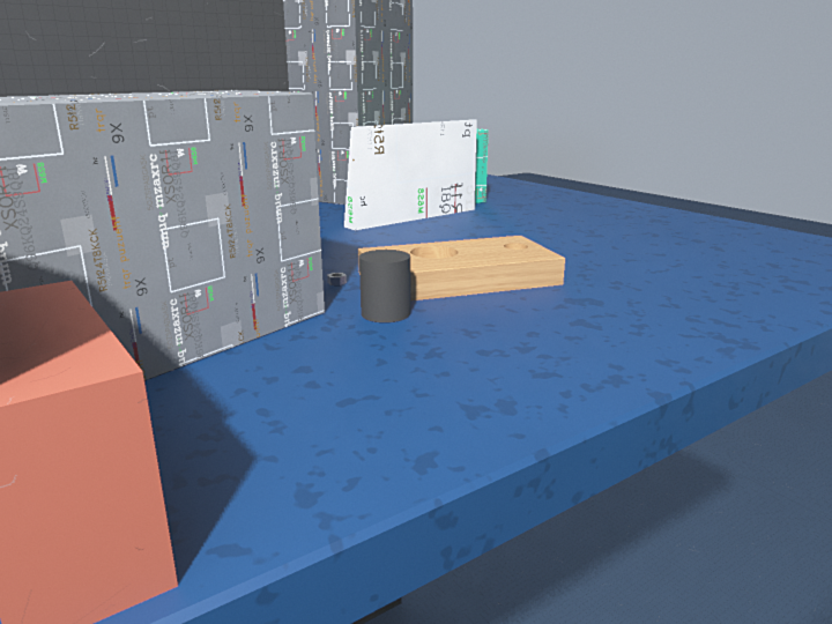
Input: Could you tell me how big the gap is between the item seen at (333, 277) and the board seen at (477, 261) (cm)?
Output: 1.1
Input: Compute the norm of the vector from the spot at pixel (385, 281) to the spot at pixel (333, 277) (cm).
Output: 7.0
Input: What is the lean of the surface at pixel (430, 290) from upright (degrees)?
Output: 0
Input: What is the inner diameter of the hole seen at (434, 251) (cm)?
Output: 2.8
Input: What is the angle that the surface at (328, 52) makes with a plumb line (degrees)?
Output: 0
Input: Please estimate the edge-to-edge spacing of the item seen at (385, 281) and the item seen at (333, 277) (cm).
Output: 4.2
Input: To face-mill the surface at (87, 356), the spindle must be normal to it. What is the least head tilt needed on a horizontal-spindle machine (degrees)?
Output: 90
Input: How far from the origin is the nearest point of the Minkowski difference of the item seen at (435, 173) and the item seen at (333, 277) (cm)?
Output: 13.0
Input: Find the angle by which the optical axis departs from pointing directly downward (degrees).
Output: 70
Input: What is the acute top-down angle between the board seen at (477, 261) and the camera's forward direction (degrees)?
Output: 72
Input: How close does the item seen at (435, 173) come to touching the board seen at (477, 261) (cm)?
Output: 11.5
